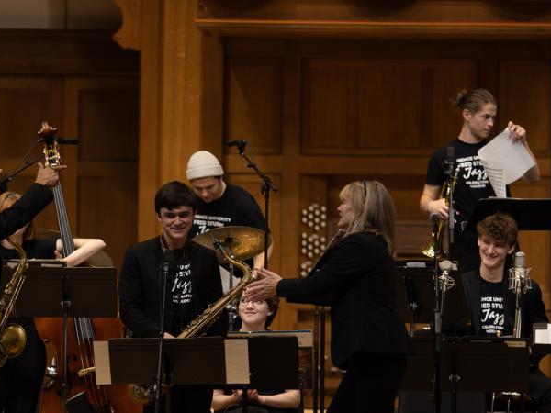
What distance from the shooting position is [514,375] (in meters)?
14.3

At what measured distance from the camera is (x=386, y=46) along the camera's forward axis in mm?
22324

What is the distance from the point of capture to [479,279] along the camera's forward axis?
55.3 feet

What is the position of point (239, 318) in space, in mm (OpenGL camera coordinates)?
(-269, -827, -17983)

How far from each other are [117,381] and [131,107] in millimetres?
10787

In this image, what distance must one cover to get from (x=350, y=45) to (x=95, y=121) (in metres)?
2.86

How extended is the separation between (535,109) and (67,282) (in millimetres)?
8022

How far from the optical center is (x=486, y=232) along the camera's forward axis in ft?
54.0

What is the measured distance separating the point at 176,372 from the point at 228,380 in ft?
0.92

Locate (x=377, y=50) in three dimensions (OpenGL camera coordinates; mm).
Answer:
(942, 1432, -22323)

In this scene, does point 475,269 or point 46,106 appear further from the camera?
point 46,106

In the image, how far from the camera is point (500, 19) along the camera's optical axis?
65.4ft

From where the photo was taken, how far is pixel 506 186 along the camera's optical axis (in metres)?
17.8

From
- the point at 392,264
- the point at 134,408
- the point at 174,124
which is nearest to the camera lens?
the point at 392,264

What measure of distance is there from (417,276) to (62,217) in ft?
9.00

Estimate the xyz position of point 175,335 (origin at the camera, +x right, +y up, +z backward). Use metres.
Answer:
(-0.57, -0.74, -13.82)

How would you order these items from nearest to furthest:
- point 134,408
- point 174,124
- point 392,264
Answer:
point 392,264, point 134,408, point 174,124

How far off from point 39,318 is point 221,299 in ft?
9.26

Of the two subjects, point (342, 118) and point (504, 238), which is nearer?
point (504, 238)

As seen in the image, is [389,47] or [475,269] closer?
[475,269]

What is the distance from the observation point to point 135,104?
77.4 feet

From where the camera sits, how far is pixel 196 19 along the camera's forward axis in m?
20.2

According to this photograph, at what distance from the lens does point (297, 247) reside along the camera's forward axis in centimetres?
2218
